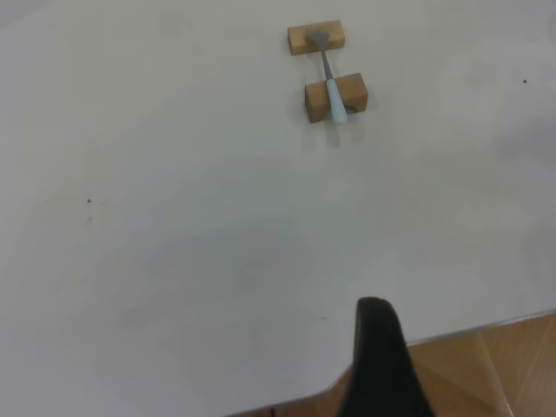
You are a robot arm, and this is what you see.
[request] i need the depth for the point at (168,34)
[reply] 0.632 m
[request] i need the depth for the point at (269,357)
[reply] 0.458 m
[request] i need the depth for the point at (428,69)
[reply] 0.589 m
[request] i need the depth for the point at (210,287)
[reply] 0.488 m
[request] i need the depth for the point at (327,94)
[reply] 0.544 m
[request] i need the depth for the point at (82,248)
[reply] 0.512 m
